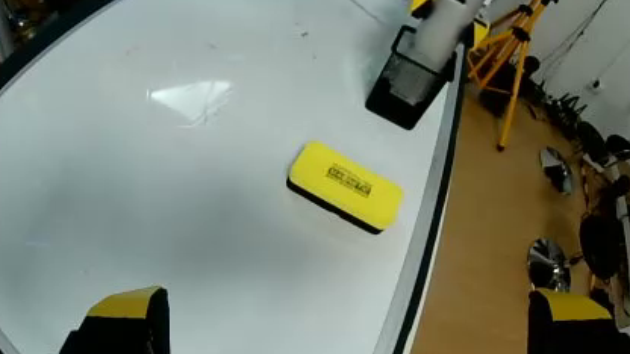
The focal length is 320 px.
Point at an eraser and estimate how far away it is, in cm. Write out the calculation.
Position in the image: (344, 185)
Edge pixels: (295, 159), (397, 215)
Size in the image = √((397 - 295)² + (215 - 159)²) = 116 px
True size ≈ 11.3 cm
Distance from the camera = focal length × true size / size in the image = 320 × 11.3 / 116 = 31.2 cm
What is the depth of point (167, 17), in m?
0.400
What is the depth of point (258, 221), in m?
0.284
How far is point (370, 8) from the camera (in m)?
0.583
